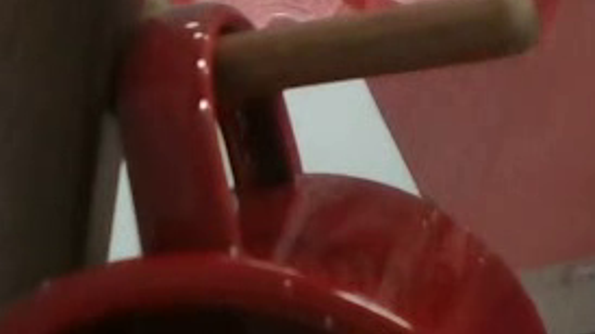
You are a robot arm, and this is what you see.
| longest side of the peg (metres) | 0.044 |
